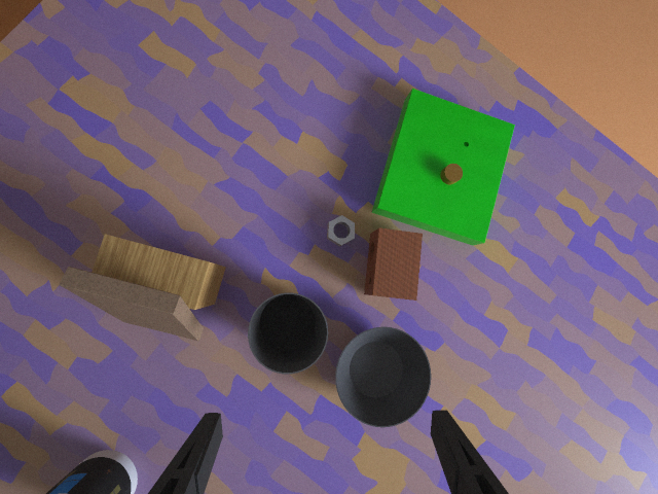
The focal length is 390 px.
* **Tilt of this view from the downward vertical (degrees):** 8 deg
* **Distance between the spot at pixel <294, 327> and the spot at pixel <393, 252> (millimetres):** 117 millimeters
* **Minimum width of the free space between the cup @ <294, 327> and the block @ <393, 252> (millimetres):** 52 millimeters
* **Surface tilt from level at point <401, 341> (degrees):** 61 deg
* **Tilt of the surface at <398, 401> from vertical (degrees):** 32 deg
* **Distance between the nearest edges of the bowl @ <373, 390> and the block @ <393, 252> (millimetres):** 27 millimeters
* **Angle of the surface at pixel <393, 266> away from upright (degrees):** 90 deg
